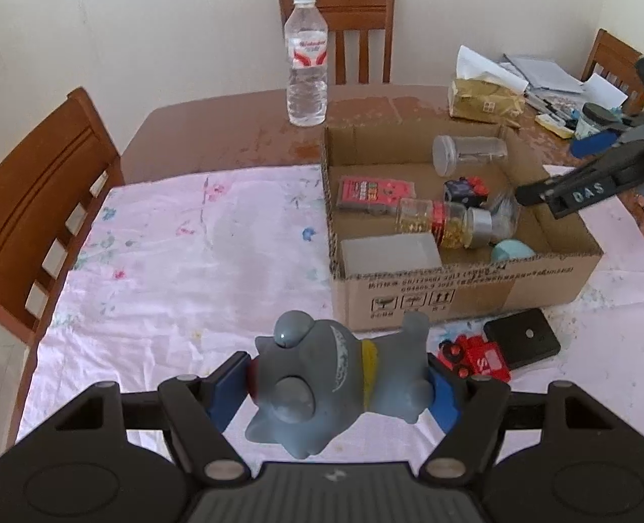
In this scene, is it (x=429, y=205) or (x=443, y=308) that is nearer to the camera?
(x=443, y=308)

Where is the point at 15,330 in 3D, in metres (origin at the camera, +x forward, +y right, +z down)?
(0.361, -0.400, 0.087)

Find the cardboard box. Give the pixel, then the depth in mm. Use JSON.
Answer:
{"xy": [461, 291], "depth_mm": 290}

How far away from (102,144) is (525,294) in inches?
26.07

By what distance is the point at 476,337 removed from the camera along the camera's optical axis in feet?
0.95

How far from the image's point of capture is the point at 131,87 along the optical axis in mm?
1213

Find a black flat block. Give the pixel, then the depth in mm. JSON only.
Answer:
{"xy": [522, 337], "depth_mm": 300}

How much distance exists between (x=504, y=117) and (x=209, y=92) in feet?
3.62

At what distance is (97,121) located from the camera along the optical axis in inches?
21.07

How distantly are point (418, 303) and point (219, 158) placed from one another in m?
0.38

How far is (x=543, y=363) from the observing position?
0.952 ft

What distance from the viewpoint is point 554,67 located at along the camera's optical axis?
111.3 centimetres

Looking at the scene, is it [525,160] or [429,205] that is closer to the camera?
[429,205]

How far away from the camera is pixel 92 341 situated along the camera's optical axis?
31.9cm

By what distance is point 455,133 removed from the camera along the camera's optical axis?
443 millimetres

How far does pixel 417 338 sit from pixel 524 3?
1560 millimetres

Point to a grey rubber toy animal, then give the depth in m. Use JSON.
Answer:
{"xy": [335, 385], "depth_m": 0.117}

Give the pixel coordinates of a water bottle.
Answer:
(307, 61)

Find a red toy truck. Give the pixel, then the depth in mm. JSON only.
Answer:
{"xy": [476, 360], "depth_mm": 271}

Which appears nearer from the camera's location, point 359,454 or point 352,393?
point 352,393

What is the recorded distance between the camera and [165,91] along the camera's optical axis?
1.25 m

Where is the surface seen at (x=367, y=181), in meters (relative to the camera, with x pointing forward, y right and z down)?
(0.430, 0.053, -0.093)
